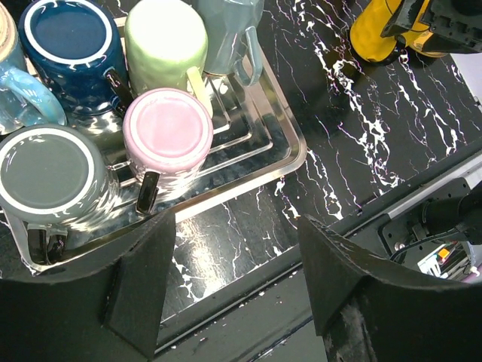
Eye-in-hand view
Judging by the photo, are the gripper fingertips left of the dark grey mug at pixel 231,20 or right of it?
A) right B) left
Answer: A
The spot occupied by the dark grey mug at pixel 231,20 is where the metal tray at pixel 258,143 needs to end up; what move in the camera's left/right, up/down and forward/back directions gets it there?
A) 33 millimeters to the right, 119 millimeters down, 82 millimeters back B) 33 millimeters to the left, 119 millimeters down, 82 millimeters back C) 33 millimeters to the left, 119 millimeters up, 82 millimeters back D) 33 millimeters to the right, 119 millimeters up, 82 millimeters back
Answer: C
